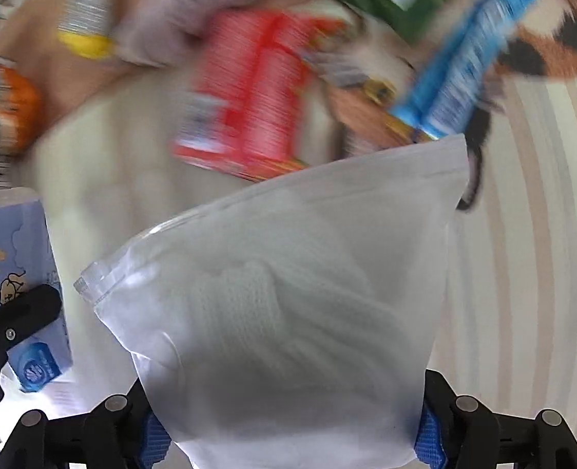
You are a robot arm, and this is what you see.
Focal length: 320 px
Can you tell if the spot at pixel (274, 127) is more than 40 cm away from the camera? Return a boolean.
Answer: false
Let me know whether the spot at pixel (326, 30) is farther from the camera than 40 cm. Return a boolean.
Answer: false
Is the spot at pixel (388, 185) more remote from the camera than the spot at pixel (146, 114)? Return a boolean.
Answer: false
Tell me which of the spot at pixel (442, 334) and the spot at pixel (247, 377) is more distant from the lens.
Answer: spot at pixel (442, 334)
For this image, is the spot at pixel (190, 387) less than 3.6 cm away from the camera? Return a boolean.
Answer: false
